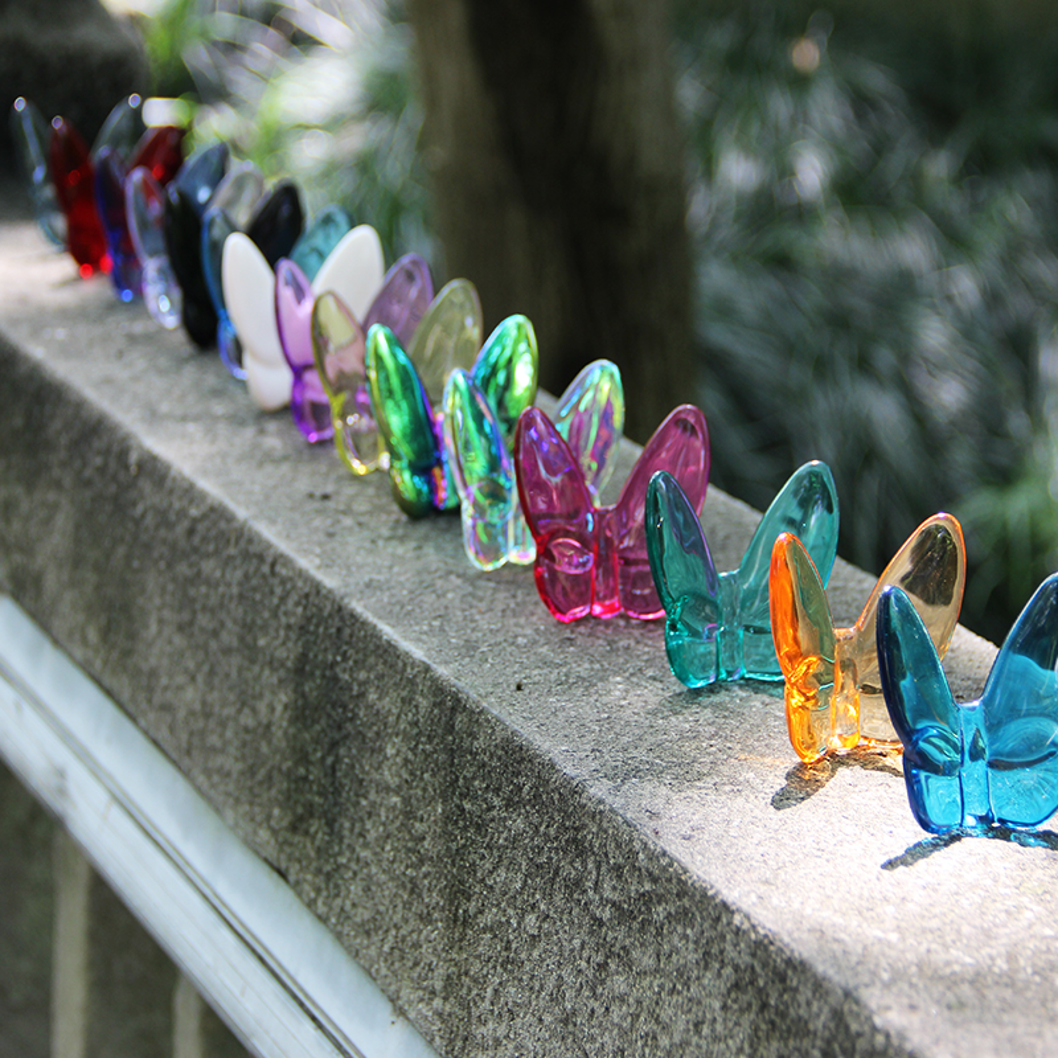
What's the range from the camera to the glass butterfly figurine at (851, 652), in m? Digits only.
0.482
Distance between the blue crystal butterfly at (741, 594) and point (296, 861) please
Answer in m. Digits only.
0.160
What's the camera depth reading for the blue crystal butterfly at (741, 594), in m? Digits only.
0.508
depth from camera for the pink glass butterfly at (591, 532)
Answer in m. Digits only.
0.538
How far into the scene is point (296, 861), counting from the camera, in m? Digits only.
0.556
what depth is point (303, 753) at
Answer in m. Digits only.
0.550
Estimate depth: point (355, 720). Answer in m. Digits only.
0.529
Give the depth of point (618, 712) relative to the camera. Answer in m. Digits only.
0.494
